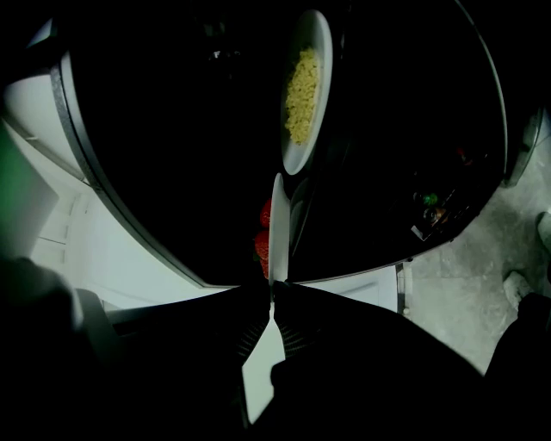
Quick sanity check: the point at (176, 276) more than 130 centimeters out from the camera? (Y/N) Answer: N
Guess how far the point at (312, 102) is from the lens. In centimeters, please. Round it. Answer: 7
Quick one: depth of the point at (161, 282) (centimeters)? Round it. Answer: 54
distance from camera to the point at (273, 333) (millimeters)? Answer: 560
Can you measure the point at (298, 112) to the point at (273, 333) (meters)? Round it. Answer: 0.84
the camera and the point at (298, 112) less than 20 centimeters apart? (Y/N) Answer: Y
